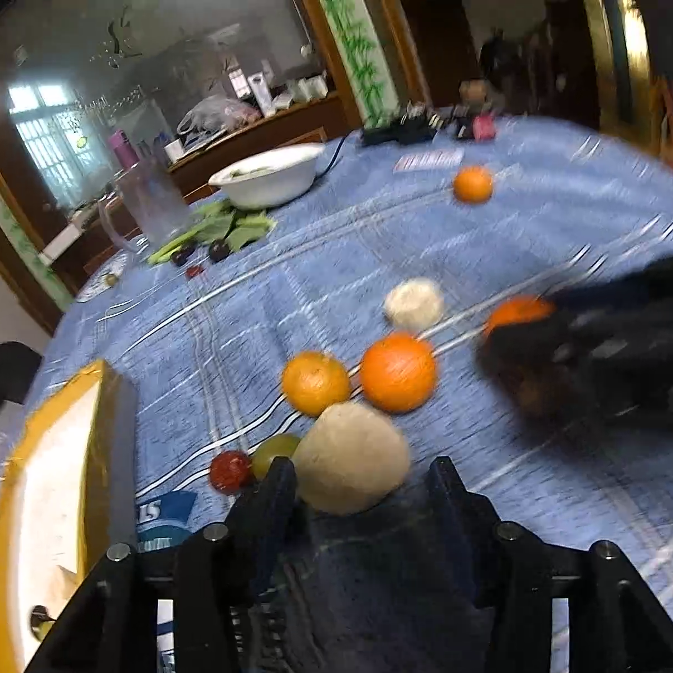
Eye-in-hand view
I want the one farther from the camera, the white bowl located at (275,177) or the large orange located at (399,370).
The white bowl.
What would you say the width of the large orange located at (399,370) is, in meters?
0.033 m.
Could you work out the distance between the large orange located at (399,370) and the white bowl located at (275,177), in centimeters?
31.7 cm.
